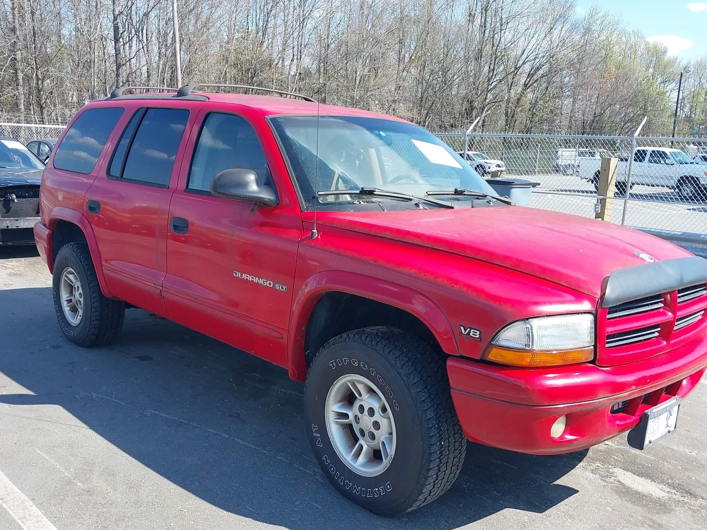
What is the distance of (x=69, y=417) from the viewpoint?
413 centimetres

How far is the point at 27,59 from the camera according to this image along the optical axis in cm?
3090

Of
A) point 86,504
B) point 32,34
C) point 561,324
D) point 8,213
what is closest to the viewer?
point 561,324

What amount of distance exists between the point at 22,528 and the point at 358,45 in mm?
35284

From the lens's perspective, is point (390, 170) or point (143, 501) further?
point (390, 170)

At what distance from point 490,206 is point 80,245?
328cm

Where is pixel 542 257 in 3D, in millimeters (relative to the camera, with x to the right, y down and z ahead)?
(817, -31, 2889)

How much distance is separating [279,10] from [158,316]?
32.2 meters

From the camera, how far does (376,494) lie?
3.08 m

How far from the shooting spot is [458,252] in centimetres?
295

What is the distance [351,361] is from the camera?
10.3 ft

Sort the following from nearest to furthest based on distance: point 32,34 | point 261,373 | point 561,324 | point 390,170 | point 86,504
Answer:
point 561,324 → point 86,504 → point 390,170 → point 261,373 → point 32,34

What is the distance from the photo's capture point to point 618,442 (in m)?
4.09

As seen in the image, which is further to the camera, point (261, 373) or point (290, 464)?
point (261, 373)

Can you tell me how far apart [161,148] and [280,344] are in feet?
5.76

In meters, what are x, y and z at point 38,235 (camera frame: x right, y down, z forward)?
(-2.72, -0.26, 5.84)

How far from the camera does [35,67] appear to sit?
30950 millimetres

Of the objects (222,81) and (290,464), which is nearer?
(290,464)

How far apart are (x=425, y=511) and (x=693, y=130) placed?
234 ft

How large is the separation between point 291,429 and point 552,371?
1925 millimetres

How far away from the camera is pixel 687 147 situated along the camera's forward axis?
26.0m

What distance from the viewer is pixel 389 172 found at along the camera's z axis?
397 cm

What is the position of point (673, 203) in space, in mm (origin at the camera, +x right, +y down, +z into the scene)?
(6920, -1329, 14484)
